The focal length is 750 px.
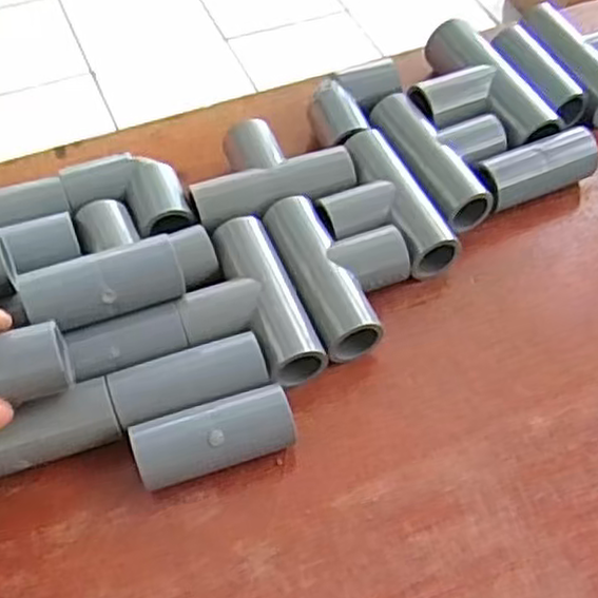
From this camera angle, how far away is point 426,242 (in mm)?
378

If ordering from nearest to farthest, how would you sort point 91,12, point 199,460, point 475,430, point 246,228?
point 199,460
point 475,430
point 246,228
point 91,12

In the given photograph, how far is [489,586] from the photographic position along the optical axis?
301 millimetres

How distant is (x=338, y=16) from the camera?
1.692m

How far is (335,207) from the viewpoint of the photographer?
1.271 ft

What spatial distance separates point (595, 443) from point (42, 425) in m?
0.249

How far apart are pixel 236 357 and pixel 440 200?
0.471 ft

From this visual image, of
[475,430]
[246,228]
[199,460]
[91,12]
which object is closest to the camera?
[199,460]

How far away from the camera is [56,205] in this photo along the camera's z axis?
39.3cm

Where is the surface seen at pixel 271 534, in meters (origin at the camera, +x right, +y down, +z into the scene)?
(-0.012, 0.101, 0.314)

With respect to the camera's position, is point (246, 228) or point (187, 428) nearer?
point (187, 428)

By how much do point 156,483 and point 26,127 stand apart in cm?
133.1

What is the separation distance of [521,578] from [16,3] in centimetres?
181.5

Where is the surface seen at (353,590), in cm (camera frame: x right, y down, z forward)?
(2.3, 12.1, 30.0)

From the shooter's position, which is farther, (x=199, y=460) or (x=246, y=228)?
(x=246, y=228)

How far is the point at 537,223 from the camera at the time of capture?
421 millimetres

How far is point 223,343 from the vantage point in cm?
34.0

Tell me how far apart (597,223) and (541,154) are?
0.053 m

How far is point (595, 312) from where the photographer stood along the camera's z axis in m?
0.385

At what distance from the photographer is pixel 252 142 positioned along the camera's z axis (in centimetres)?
42.4

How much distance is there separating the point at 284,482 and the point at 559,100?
284 mm

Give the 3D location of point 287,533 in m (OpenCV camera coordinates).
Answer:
(-0.005, 0.101, 0.314)

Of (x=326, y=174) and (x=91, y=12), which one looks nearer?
(x=326, y=174)
